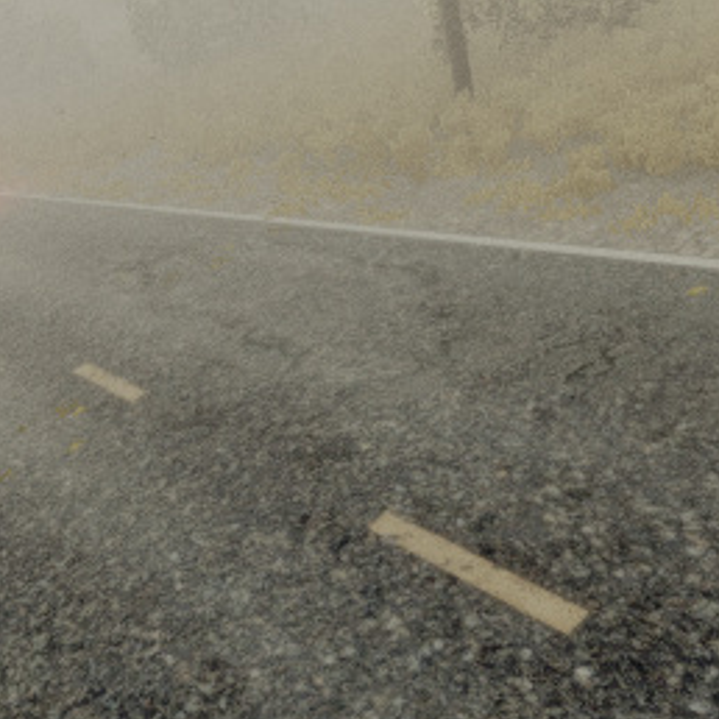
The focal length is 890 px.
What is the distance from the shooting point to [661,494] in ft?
16.8

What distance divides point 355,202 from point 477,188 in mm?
1865

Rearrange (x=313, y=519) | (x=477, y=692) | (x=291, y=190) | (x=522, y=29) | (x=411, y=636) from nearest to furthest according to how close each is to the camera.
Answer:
(x=477, y=692), (x=411, y=636), (x=313, y=519), (x=291, y=190), (x=522, y=29)

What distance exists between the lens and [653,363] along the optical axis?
20.5 ft

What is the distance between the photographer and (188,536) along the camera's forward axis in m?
6.12

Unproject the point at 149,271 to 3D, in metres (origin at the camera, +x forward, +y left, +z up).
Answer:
(11.62, 2.84, 1.19)

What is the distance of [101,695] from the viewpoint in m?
5.09

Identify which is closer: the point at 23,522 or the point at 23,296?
the point at 23,522

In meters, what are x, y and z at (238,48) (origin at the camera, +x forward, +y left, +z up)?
(30.19, 4.30, 10.87)

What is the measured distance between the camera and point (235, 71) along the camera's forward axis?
24858mm

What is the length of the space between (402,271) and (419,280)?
14.5 inches

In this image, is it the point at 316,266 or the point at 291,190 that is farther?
the point at 291,190

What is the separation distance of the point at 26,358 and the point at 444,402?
579 centimetres

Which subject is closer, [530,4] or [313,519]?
[313,519]

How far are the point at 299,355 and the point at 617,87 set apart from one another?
655cm

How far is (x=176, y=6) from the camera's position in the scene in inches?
1145

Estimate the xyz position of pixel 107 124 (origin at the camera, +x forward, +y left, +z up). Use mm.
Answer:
(23412, 6924, 6449)

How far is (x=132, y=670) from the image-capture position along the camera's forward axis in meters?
5.18

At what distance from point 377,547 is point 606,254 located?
392cm

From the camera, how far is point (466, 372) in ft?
22.5

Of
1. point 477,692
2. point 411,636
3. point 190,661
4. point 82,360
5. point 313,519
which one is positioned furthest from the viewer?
point 82,360

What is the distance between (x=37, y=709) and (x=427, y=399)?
331 cm
